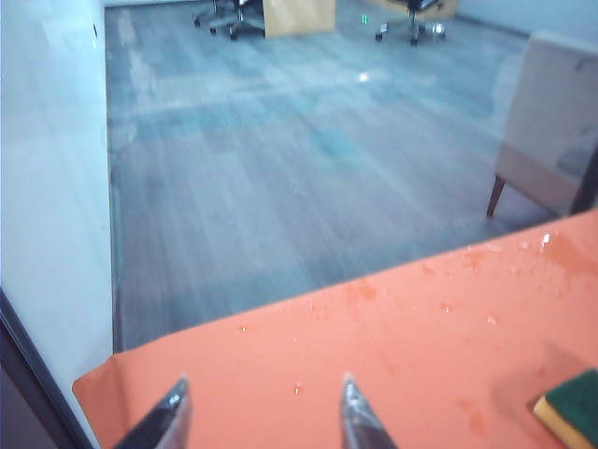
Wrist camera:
**Question:** To aim at the sponge at column 567, row 411, where should the TCP go, across and up or down? (Unit: cm)
**Answer:** You point straight at the sponge at column 567, row 411 after moving 22.8cm to the right and 23.2cm down.

**Question:** Advance the TCP 30cm along its approach direction: would it remain short of the sponge at column 567, row 411?
**Answer:** No.

